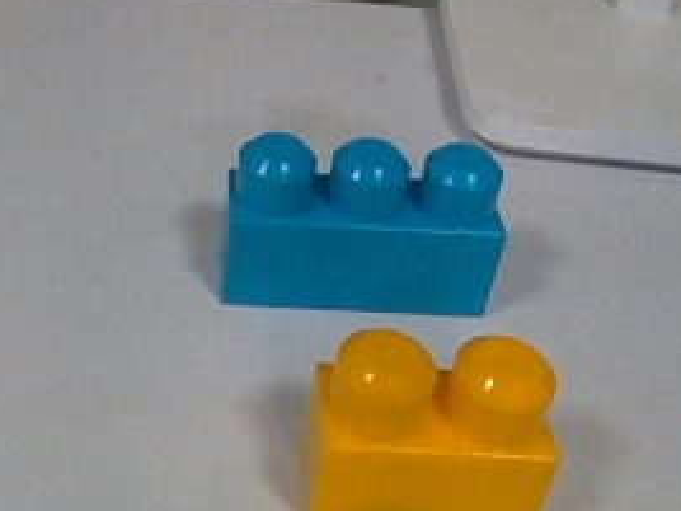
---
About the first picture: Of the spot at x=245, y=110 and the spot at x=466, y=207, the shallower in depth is the spot at x=466, y=207.
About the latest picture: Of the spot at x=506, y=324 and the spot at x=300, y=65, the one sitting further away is the spot at x=300, y=65.
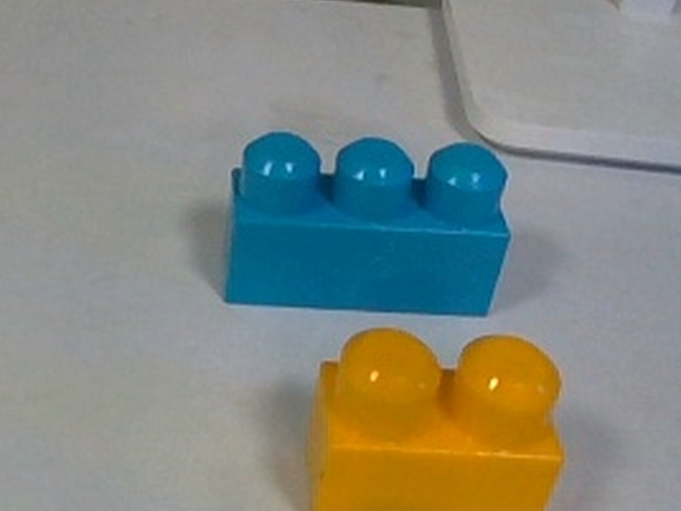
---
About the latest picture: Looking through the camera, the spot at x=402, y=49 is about 57.5 centimeters away.
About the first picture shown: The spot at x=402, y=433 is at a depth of 28.6 centimeters.
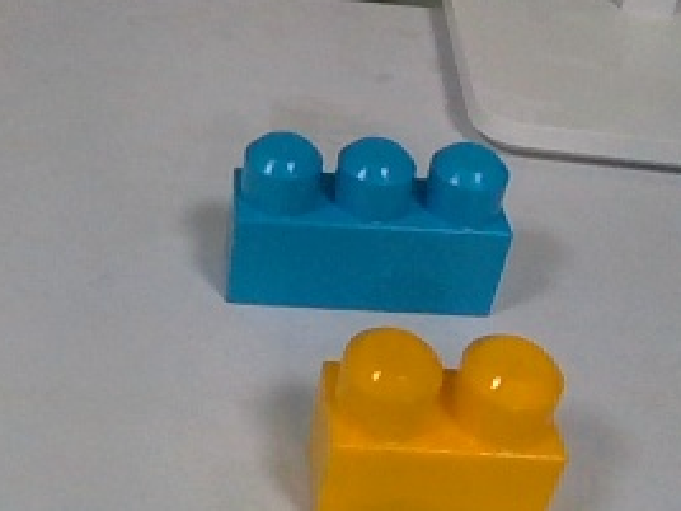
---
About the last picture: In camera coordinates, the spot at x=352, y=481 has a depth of 29.4 centimeters.
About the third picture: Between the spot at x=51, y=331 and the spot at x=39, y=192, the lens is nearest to the spot at x=51, y=331.
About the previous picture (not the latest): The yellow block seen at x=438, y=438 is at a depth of 28.9 centimeters.
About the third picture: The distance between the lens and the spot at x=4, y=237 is 39.3 centimeters.
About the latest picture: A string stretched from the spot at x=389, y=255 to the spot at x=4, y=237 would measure 15.3 centimeters.
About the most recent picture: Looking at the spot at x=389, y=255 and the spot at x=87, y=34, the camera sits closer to the spot at x=389, y=255.
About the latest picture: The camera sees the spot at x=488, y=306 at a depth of 39.3 centimeters.
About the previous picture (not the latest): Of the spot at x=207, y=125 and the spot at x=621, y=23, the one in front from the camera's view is the spot at x=207, y=125.
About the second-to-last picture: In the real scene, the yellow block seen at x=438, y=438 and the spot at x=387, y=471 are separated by 1.7 centimeters, point to point.
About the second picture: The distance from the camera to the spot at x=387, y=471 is 29.1 centimeters.
